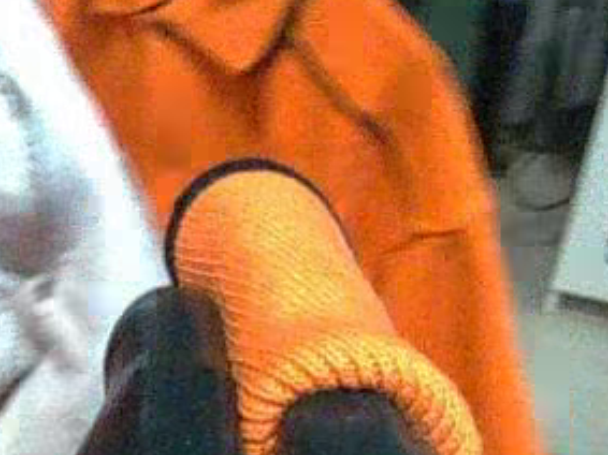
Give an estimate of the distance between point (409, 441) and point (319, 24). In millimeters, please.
Somewhere around 326 mm.
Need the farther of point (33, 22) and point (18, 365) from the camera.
Point (18, 365) lies farther out.
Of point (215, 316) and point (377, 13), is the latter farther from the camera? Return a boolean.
True
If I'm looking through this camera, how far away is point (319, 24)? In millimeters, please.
It's 377 mm away.
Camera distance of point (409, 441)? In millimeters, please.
The depth is 67 mm.
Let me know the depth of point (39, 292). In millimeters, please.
387 mm.
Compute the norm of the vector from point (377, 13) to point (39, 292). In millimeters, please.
Roughly 192 mm.
